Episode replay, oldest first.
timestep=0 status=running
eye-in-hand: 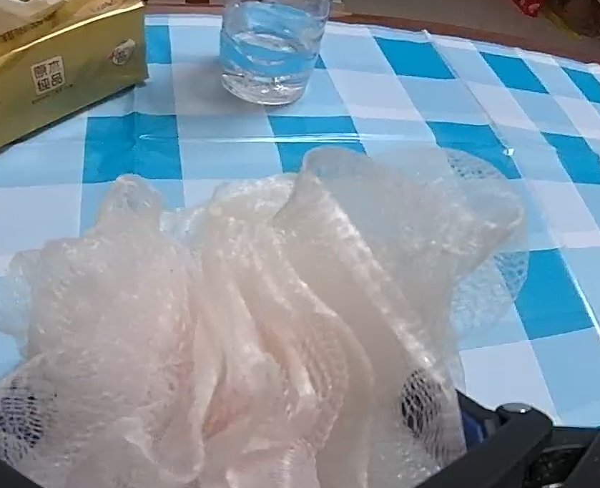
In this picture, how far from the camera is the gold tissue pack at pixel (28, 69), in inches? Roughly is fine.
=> 10 inches
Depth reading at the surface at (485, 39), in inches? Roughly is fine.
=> 19 inches
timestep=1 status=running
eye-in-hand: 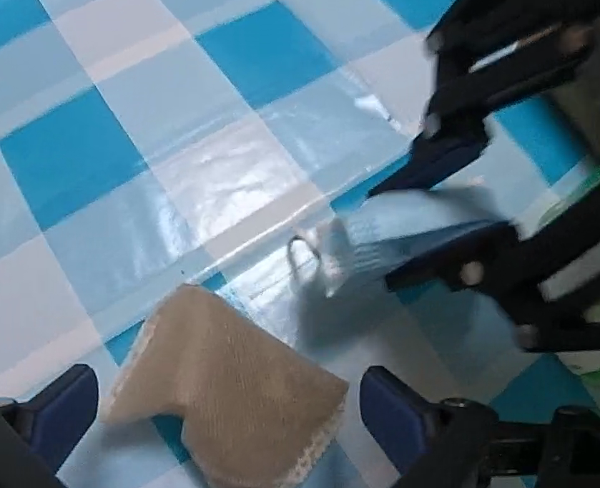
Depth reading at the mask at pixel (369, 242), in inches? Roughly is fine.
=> 6 inches
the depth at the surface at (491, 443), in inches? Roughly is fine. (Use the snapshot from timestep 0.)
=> 3 inches
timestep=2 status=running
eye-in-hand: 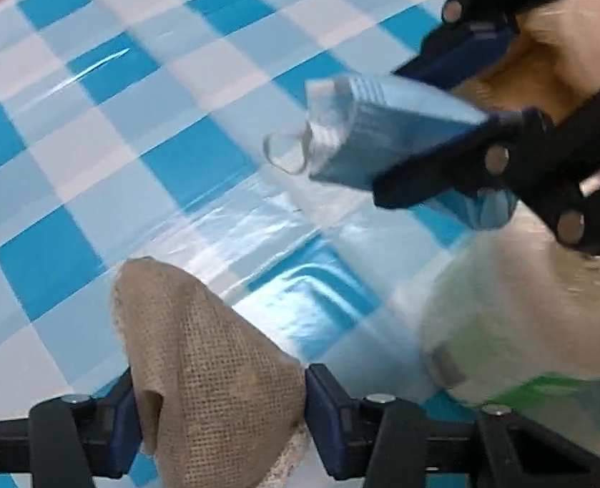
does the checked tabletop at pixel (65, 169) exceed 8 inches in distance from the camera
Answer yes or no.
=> yes
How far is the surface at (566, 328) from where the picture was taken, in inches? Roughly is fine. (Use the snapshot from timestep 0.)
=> 11 inches
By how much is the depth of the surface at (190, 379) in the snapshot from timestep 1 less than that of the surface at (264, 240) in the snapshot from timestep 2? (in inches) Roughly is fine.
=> 7 inches
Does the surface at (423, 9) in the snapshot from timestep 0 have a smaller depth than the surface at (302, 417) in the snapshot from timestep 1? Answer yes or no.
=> no
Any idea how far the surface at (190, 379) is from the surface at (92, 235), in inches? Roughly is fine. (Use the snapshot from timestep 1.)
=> 4 inches
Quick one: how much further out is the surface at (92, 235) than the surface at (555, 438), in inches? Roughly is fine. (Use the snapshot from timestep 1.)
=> 5 inches
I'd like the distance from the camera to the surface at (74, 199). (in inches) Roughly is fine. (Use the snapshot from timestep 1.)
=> 8 inches
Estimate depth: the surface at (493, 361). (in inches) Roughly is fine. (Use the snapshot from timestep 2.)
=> 9 inches
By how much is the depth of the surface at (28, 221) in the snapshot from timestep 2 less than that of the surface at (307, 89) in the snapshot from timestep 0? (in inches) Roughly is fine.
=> 2 inches
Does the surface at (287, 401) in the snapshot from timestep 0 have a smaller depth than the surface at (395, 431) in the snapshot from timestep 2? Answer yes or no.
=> no
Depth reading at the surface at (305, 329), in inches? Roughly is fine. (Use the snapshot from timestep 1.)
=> 8 inches
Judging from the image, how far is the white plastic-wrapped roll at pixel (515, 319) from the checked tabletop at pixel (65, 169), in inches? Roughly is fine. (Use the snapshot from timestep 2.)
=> 11 inches
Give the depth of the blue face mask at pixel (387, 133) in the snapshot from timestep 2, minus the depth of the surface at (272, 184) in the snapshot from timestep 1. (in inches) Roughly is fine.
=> -4 inches
